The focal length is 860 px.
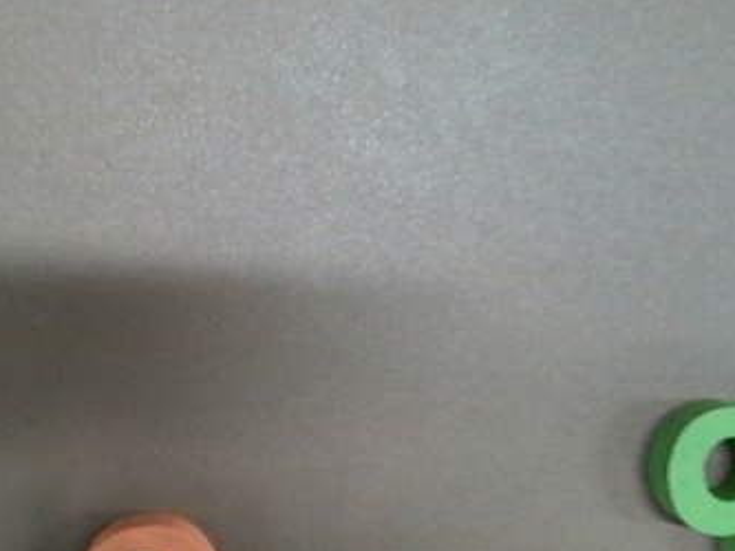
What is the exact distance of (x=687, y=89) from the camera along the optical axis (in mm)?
164

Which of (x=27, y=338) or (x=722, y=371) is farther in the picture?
(x=722, y=371)

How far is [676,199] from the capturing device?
0.165 m

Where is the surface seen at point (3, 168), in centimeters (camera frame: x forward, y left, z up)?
(14.1, 6.2, 1.8)

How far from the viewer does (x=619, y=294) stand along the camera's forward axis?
0.164 meters

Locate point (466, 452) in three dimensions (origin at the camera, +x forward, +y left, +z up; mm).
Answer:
(159, -18, -33)

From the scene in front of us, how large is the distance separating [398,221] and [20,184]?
6.6 centimetres

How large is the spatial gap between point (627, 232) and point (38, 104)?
107mm

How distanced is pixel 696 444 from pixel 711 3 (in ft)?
0.258

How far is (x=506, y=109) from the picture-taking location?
15.8 cm

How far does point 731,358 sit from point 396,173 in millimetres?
72

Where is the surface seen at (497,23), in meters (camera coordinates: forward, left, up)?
(0.157, -0.022, 0.044)

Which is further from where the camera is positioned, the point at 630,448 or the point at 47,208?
the point at 630,448

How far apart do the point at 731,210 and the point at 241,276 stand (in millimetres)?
90

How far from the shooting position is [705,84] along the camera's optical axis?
16.5 centimetres

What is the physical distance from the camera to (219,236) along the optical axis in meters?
0.149

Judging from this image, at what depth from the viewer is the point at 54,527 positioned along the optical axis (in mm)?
145

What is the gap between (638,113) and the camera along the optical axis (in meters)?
0.163

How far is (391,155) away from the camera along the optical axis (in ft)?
0.505

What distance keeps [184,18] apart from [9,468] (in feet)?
0.277
